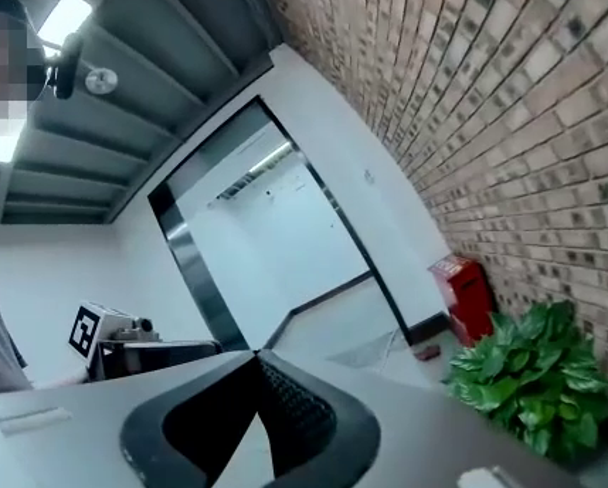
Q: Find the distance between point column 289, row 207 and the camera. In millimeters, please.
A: About 5021 mm.
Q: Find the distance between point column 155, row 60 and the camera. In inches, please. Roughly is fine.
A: About 43 in.
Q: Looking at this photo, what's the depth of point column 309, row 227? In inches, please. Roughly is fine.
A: About 194 in.
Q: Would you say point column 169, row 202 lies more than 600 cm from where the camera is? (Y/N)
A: N.
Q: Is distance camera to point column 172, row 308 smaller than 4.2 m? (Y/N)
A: Y.
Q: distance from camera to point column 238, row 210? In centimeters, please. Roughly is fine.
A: About 529 cm.
